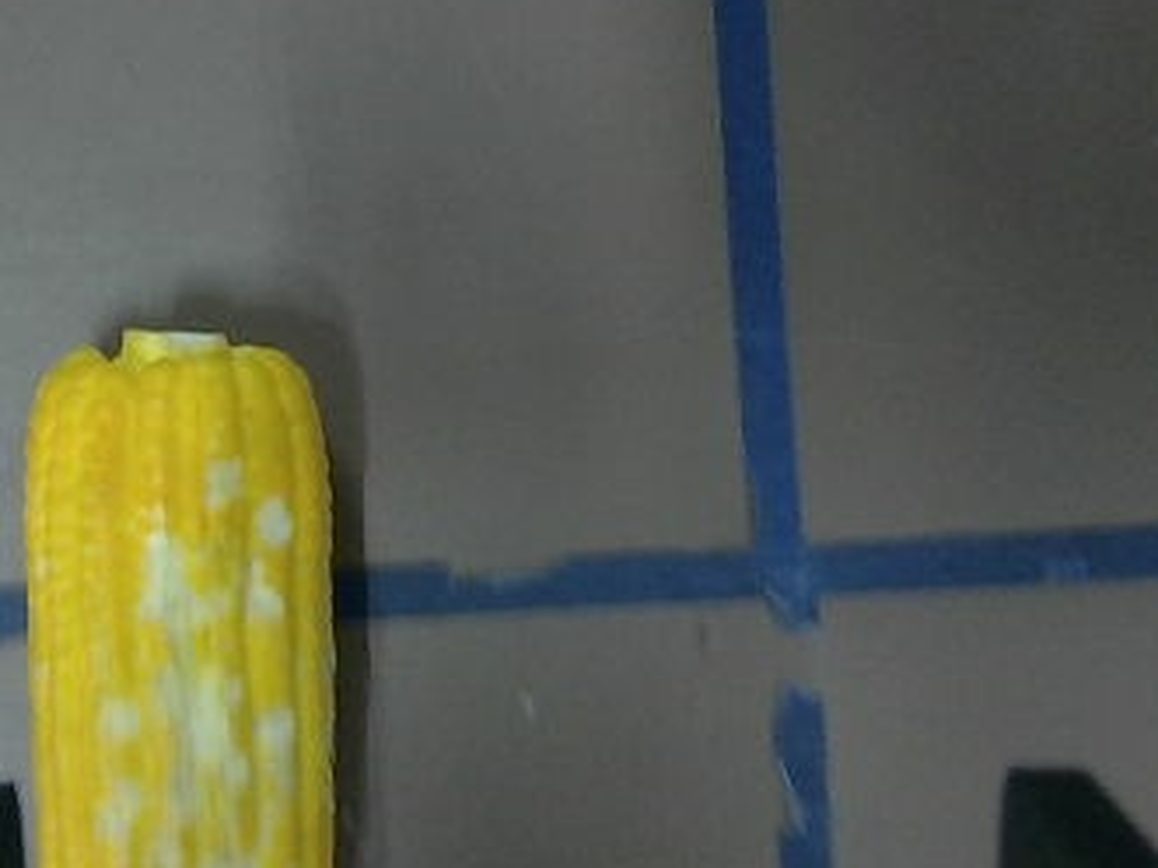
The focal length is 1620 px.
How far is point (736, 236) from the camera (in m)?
0.304
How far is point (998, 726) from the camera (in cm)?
30.3
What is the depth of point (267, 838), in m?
0.257
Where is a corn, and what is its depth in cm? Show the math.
Location: (180, 561)
Edges: (33, 705), (330, 699)
Size in the image = sqrt((330 - 33)^2 + (705 - 699)^2) = 297 px
Real size: about 4.8 cm
Depth = focal length * real size / size in the image = 1620 * 4.8 / 297 = 26.2 cm
